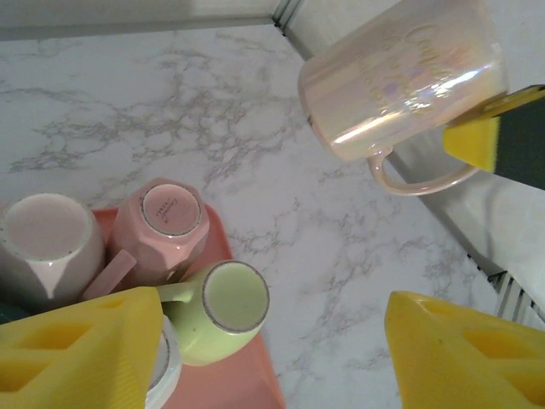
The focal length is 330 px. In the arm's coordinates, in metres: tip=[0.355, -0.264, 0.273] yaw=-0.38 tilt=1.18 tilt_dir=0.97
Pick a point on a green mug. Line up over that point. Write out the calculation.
Green mug: pixel (217, 311)
Spot straight below the gripper: (163, 370)
Gap right in the image ≈ 0.033 m
Gap up in the image ≈ 0.044 m
Image right, in the arm's axes = (cos(yaw), sin(yaw)) = (cos(-0.38), sin(-0.38)) = (0.929, -0.371)
Image up, in the arm's axes = (-sin(yaw), cos(yaw)) = (0.371, 0.929)
Move = gap right × image right + gap up × image up = 0.033 × (0.929, -0.371) + 0.044 × (0.371, 0.929) = (0.047, 0.029) m
Goal = tip + move = (0.355, -0.264) + (0.047, 0.029) = (0.402, -0.235) m
Distance to move = √(0.047² + 0.029²) = 0.055 m
Already lined up (within 0.02 m)? 0.055 ≥ 0.02, so no
